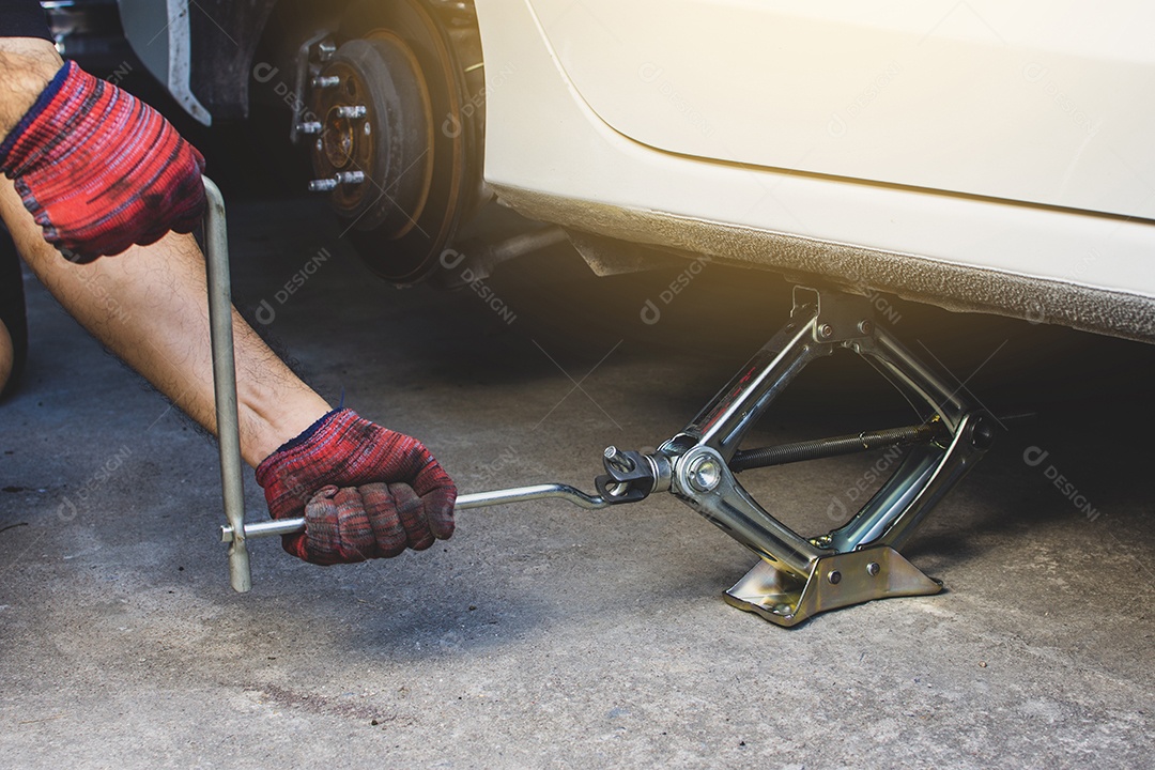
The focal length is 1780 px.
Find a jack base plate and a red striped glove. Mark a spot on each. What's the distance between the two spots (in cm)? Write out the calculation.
Jack base plate: pixel (827, 585), depth ≈ 119.9 cm
Red striped glove: pixel (358, 492), depth ≈ 111.0 cm
Offset in the image plane ≈ 31.3 cm
Depth offset = 119.9 - 111.0 = 8.9 cm
Straight-line distance = √(offset in the image plane² + depth offset²) = √(31.3² + 8.9²) = 32.5 cm
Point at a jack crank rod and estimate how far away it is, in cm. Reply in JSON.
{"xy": [460, 505], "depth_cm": 111.5}
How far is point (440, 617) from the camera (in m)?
1.204
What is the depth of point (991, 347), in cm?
172.8
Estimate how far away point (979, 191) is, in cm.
103.9
